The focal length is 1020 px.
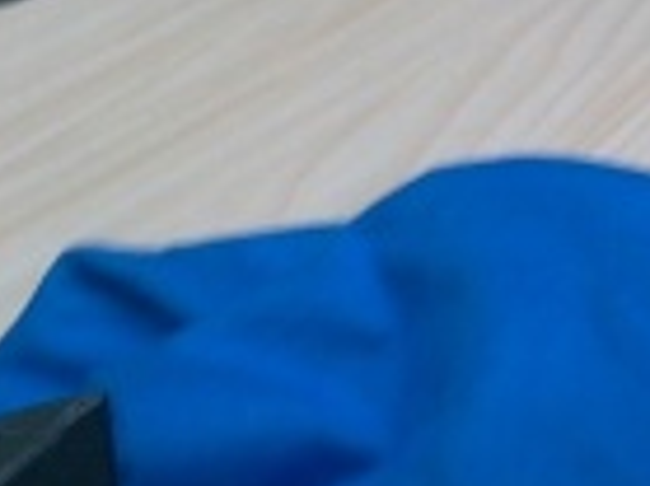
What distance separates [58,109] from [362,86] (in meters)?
0.081

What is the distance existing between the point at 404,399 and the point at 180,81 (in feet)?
0.501

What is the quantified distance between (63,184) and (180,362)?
0.098 metres

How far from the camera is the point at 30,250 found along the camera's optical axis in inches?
10.01

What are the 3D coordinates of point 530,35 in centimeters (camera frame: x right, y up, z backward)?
(6.3, 6.3, -31.0)

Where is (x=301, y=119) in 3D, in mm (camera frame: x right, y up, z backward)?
(-5, 33, -285)

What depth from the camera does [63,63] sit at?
1.025ft

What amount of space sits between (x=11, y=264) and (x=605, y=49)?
0.571ft

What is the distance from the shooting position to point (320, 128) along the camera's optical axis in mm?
282

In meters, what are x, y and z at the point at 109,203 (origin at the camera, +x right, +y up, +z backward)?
(-0.050, 0.009, -0.265)

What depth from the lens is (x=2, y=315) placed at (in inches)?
9.39

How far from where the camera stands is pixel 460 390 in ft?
0.504

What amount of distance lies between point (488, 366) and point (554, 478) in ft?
0.070

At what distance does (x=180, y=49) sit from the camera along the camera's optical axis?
12.38 inches

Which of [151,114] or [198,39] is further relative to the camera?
[198,39]

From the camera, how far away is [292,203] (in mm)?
259

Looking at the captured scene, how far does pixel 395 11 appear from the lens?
324mm

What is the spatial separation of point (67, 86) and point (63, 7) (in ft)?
0.140

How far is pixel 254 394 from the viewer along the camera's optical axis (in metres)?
0.182
